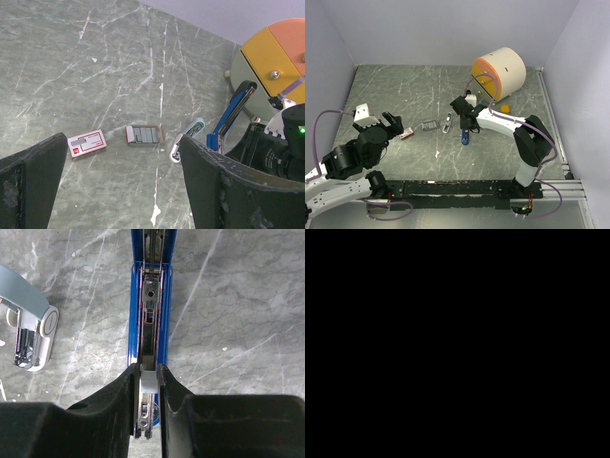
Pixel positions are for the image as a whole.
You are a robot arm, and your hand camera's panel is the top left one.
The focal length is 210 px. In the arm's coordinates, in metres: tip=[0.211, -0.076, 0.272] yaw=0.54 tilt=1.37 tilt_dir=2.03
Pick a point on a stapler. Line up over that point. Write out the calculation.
Stapler: at (230, 112)
Going straight down, the gripper lands at: (72, 185)
Offset right in the image ~ 0.321 m
Offset up in the image ~ 0.169 m
Image right, in the arm's axes = (cos(yaw), sin(yaw)) = (cos(0.54), sin(0.54)) = (0.858, 0.514)
Image up, in the arm's axes = (-sin(yaw), cos(yaw)) = (-0.514, 0.858)
Move = offset right * image right + offset up * image up = 0.321 * (0.858, 0.514) + 0.169 * (-0.514, 0.858) = (0.189, 0.310) m
Target = tip + move = (0.211, -0.076) + (0.189, 0.310) = (0.400, 0.234) m
Distance to move = sqrt(0.189**2 + 0.310**2) = 0.363 m
Already lined up (within 0.02 m)? 0.363 >= 0.02, so no
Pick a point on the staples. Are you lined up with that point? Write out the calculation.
Staples: at (145, 135)
Going straight down, the gripper lands at: (72, 185)
Offset right in the image ~ 0.140 m
Offset up in the image ~ 0.113 m
Image right, in the arm's axes = (cos(yaw), sin(yaw)) = (cos(0.54), sin(0.54)) = (0.858, 0.514)
Image up, in the arm's axes = (-sin(yaw), cos(yaw)) = (-0.514, 0.858)
Move = offset right * image right + offset up * image up = 0.140 * (0.858, 0.514) + 0.113 * (-0.514, 0.858) = (0.062, 0.169) m
Target = tip + move = (0.211, -0.076) + (0.062, 0.169) = (0.273, 0.093) m
Distance to move = sqrt(0.062**2 + 0.169**2) = 0.180 m
Lined up (within 0.02 m)? 0.180 >= 0.02, so no
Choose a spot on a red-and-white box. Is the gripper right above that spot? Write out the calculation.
Red-and-white box: at (86, 143)
Going straight down, the gripper lands at: (72, 185)
Offset right in the image ~ 0.014 m
Offset up in the image ~ 0.074 m
Image right, in the arm's axes = (cos(yaw), sin(yaw)) = (cos(0.54), sin(0.54)) = (0.858, 0.514)
Image up, in the arm's axes = (-sin(yaw), cos(yaw)) = (-0.514, 0.858)
Move = offset right * image right + offset up * image up = 0.014 * (0.858, 0.514) + 0.074 * (-0.514, 0.858) = (-0.026, 0.071) m
Target = tip + move = (0.211, -0.076) + (-0.026, 0.071) = (0.185, -0.005) m
Distance to move = sqrt((-0.026)**2 + 0.071**2) = 0.076 m
Lined up (within 0.02 m)? 0.076 >= 0.02, so no
